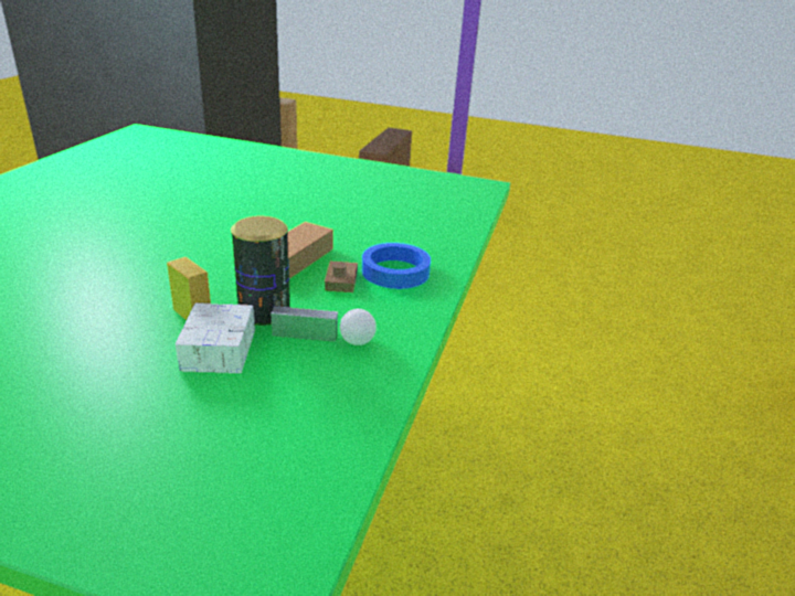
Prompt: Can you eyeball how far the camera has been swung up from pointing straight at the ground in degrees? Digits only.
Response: 60

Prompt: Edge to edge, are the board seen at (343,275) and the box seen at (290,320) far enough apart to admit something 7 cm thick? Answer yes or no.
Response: Yes.

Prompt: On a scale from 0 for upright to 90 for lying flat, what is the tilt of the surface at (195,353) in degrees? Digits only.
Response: 0

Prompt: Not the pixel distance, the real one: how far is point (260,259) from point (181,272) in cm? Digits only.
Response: 10

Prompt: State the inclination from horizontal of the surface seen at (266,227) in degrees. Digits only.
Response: 0

